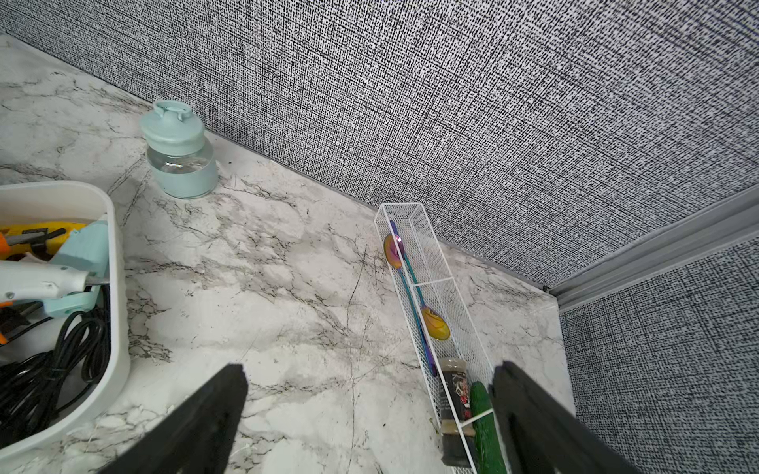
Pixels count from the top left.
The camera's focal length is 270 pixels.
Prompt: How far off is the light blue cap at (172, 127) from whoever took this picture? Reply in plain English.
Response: The light blue cap at (172, 127) is at a depth of 0.333 m.

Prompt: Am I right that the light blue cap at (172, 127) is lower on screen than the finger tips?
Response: No.

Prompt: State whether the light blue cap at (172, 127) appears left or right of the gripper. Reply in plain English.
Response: In this image, the light blue cap at (172, 127) sits on the gripper's left.

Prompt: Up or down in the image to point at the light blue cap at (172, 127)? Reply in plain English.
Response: In the gripper's camera frame, the direction toward the light blue cap at (172, 127) is up.

